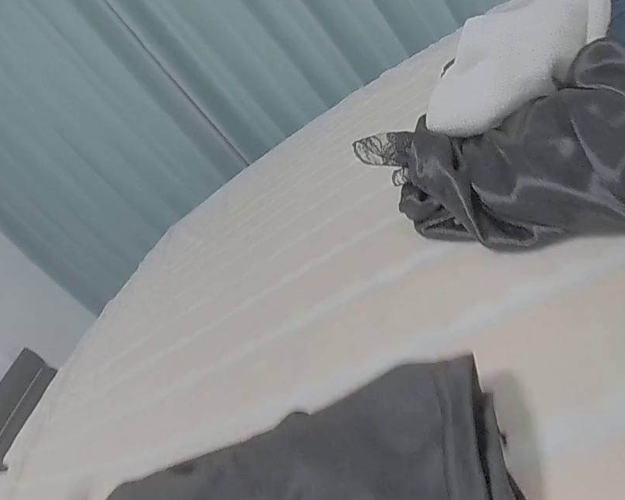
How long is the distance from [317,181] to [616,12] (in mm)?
454

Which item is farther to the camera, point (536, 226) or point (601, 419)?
point (536, 226)

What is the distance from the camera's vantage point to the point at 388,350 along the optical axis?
0.717ft

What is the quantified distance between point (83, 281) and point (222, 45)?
1.69 metres

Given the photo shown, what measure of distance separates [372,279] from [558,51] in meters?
0.20

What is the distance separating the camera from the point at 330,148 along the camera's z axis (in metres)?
0.74

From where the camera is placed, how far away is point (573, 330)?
147 millimetres

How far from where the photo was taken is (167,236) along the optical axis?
1512mm

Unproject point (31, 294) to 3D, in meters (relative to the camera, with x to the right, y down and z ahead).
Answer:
(-1.757, 0.213, 2.293)

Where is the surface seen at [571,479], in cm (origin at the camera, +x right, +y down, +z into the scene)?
(8.5, 7.4, 10.2)

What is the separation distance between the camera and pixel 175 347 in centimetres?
48.4

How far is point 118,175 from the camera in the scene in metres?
1.91

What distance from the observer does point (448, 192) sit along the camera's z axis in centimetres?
24.3

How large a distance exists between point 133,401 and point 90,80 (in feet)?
5.55

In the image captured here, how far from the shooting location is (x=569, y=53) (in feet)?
0.71

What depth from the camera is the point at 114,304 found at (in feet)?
4.00

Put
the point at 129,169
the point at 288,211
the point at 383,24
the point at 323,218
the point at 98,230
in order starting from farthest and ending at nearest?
the point at 98,230, the point at 129,169, the point at 383,24, the point at 288,211, the point at 323,218

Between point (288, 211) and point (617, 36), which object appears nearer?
point (617, 36)

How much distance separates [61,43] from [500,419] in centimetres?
209.3

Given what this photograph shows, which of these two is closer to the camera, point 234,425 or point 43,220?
point 234,425

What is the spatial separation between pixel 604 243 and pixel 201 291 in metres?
0.52

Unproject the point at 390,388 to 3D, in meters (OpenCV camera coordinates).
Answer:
(0.034, 0.061, 0.169)

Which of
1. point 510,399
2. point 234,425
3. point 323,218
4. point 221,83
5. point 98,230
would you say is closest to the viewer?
point 510,399
